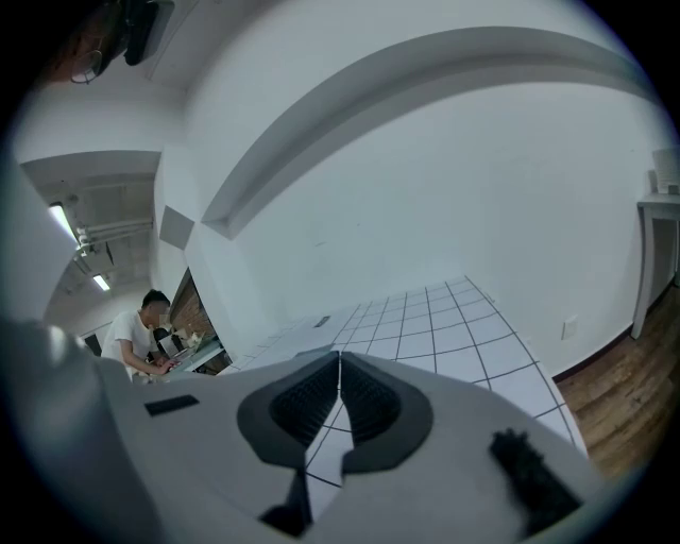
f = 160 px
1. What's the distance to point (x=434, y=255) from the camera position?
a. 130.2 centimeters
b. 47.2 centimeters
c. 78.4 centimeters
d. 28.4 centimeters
b
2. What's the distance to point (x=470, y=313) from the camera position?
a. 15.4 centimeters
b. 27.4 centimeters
b
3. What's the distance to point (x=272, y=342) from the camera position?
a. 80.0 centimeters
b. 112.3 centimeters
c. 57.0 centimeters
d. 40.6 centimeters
c
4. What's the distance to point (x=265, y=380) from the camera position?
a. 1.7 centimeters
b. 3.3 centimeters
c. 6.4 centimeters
c
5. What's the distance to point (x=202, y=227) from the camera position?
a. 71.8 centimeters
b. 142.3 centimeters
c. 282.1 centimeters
a
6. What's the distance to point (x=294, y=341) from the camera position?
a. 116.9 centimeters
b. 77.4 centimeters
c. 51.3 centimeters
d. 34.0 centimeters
c
